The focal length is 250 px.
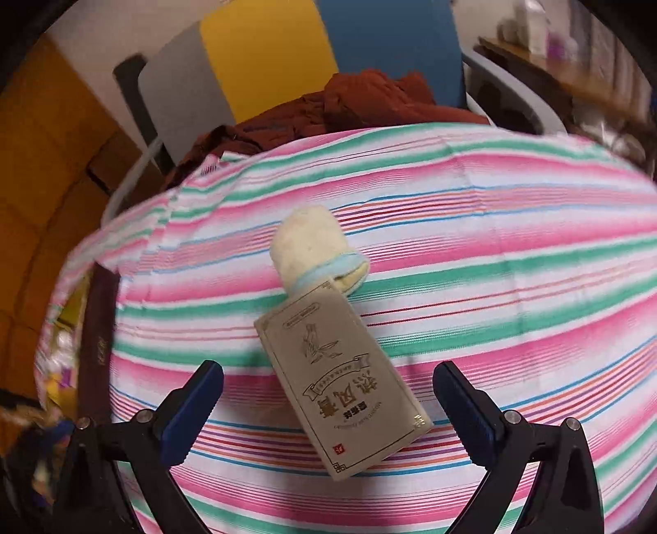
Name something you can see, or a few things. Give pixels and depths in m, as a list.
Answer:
- rolled cream cloth (308, 247): 0.160 m
- striped bedspread (513, 255): 0.154 m

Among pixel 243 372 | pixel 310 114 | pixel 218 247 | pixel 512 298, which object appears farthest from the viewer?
pixel 310 114

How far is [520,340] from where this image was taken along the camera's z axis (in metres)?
0.130

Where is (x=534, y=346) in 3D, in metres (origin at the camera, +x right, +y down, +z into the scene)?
(0.139, 0.039, 0.124)

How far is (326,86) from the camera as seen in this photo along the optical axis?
447 mm

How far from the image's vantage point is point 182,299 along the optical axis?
22.5cm

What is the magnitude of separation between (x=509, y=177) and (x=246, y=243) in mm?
263

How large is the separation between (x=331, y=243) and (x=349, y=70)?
68.8 cm

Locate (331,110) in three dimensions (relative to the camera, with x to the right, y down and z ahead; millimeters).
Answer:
(5, -262, 307)

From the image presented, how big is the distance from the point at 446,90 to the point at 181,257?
78.9 cm

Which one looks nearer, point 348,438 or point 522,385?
point 348,438

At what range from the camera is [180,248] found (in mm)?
258

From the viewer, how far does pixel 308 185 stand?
0.793 feet

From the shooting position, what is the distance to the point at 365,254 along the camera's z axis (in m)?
0.190

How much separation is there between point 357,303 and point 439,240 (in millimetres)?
80

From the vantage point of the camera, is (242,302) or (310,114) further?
(310,114)

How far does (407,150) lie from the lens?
8.75 inches

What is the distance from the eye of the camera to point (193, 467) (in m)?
0.147
